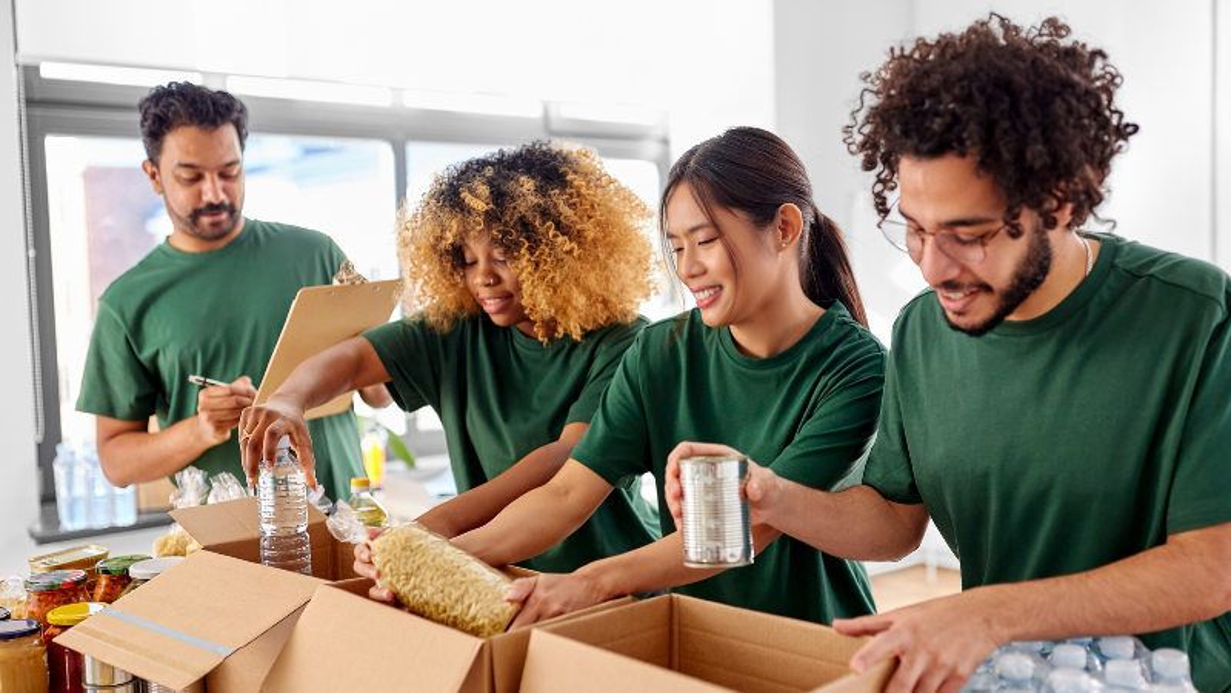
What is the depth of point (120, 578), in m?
1.536
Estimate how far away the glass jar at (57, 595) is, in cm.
145.3
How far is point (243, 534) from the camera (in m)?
1.683
